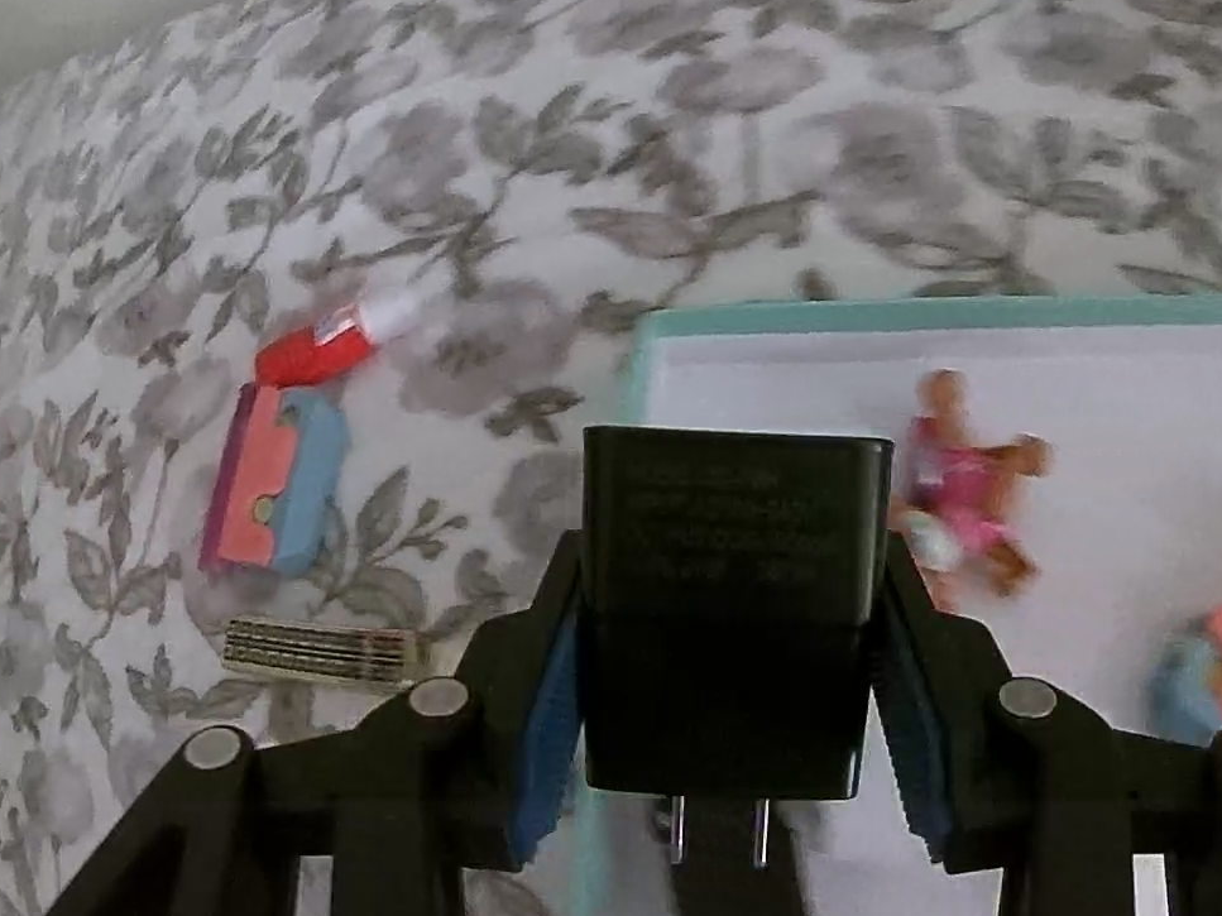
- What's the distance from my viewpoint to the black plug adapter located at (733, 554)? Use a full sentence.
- The estimated depth of the black plug adapter located at (733, 554) from the camera is 9.5 cm.
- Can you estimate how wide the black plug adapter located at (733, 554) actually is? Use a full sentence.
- Edge to edge, the black plug adapter located at (733, 554) spans 3.7 cm.
